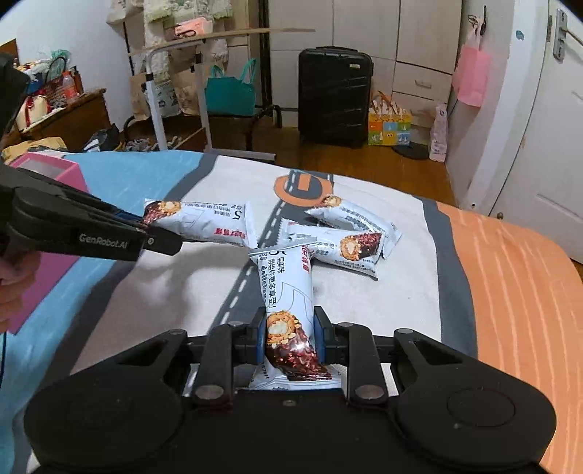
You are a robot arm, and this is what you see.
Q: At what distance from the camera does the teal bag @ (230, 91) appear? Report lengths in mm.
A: 1207 mm
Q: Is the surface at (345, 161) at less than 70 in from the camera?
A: yes
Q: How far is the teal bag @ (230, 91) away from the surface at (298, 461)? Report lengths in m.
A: 1.49 m
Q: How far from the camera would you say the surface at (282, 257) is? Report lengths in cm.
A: 15 cm
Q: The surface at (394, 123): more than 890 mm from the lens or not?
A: yes
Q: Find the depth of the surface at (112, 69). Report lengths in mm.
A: 1178 mm
